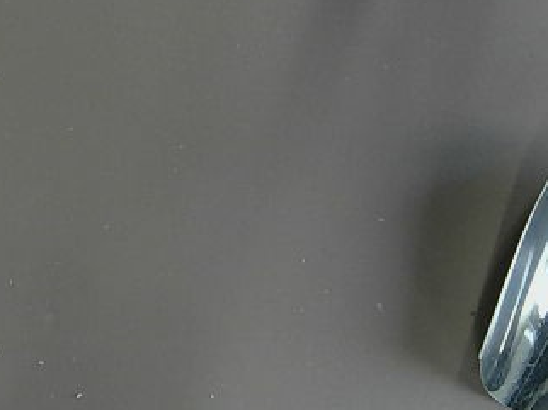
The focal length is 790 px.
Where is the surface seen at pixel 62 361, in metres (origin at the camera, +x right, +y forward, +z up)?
(-0.104, 0.382, -0.077)

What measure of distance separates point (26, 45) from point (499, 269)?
0.863 feet

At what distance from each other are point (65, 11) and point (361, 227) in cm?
18.6

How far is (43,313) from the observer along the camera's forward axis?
38.4 cm

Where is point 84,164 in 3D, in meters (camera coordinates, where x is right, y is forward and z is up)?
(-0.095, 0.392, 0.020)

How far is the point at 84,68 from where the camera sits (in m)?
0.396

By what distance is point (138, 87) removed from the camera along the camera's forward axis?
0.396m

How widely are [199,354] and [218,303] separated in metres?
0.027

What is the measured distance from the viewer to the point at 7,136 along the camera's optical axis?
39.2 centimetres

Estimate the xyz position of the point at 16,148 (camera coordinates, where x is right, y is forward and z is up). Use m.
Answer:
(-0.129, 0.391, 0.028)

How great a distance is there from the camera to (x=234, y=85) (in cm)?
39.8

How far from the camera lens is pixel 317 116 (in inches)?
15.67

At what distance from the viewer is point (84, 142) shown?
0.393 m

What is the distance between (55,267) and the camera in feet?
1.268

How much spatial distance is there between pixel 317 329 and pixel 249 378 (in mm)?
41

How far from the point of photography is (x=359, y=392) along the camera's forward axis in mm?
386

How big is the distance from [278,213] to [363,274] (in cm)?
5.2

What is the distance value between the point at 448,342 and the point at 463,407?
32mm
